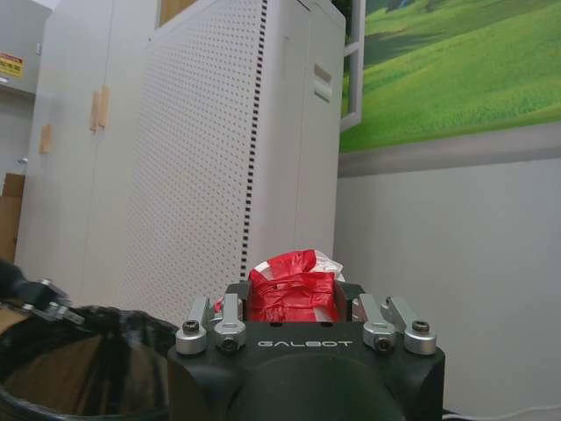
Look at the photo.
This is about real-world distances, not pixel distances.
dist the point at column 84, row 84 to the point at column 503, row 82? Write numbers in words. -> one hundred sixty centimetres
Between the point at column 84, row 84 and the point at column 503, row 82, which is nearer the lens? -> the point at column 503, row 82
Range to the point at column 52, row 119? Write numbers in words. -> one hundred eighty-two centimetres
